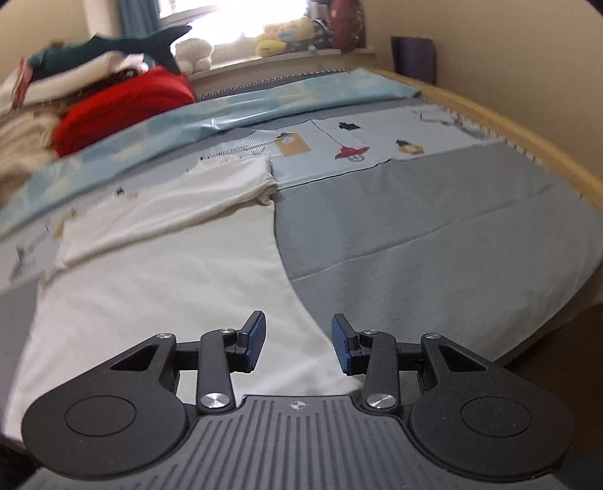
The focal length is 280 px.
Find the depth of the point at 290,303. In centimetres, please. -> 30.1 cm.
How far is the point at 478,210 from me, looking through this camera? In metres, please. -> 0.376 m.
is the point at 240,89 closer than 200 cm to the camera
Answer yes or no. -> Yes.
